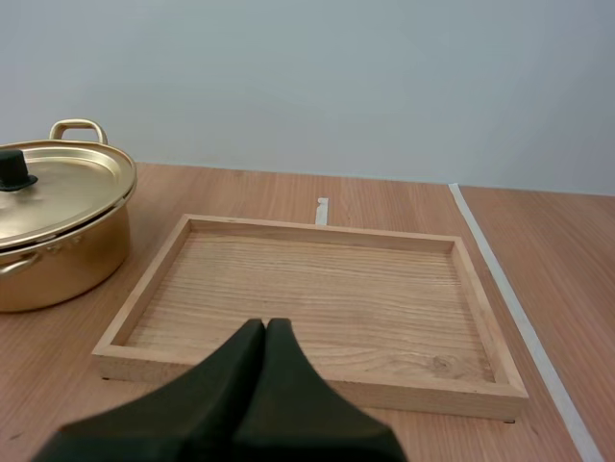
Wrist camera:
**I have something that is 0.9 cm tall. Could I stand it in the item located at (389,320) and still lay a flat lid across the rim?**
Yes.

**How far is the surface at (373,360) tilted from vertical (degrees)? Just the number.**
89

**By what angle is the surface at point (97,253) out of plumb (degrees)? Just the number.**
14

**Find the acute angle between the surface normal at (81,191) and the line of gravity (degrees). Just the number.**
10

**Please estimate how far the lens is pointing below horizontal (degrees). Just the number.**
35

